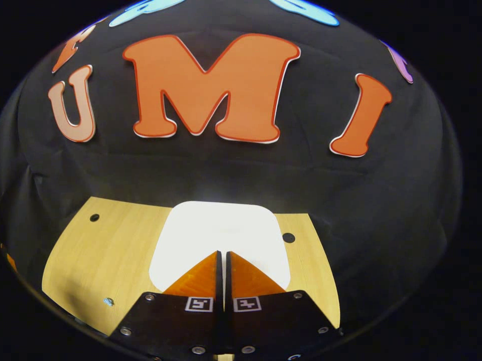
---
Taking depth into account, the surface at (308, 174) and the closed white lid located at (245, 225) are 28.7 cm apart.
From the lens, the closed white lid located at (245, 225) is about 29.6 cm away.
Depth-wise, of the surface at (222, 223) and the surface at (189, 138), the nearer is the surface at (222, 223).
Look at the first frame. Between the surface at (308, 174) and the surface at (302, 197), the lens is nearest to the surface at (308, 174).
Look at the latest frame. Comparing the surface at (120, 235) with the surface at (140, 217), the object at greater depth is the surface at (140, 217).
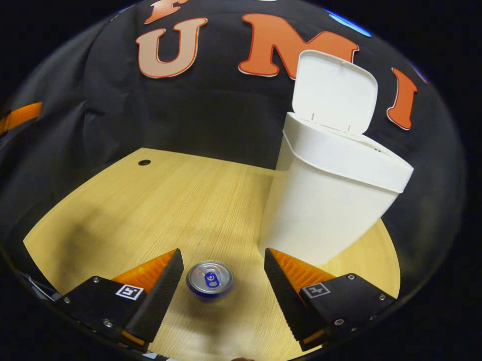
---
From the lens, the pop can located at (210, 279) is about 14.5 cm away.
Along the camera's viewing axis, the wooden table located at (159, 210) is 37.0 cm out.
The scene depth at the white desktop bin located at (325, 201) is 18.1 cm.
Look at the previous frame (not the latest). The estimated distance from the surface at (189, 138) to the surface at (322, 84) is 34.8 cm.
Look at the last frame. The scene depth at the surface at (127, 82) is 41.6 cm.
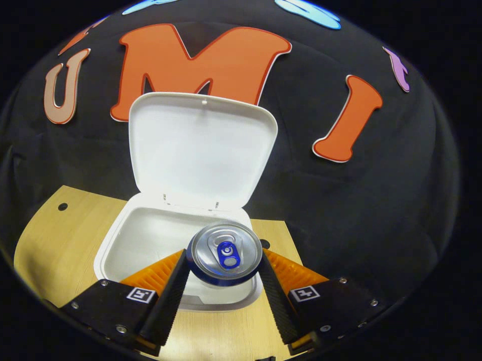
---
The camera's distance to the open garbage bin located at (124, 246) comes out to 16.2 cm.
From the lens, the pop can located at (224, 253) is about 10.7 cm away.
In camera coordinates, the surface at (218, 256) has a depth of 10.5 cm.
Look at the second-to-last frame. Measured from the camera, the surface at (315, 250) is 24.9 cm away.
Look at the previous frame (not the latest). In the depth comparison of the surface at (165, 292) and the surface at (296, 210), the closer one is the surface at (165, 292).
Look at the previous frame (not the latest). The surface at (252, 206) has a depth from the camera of 44.0 cm.
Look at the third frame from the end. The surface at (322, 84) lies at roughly 26.0 cm from the camera.
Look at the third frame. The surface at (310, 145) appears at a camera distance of 38.3 cm.
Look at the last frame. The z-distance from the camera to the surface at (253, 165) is 21.3 cm.
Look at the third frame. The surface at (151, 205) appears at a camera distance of 22.1 cm.
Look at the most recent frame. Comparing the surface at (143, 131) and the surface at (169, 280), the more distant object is the surface at (143, 131).
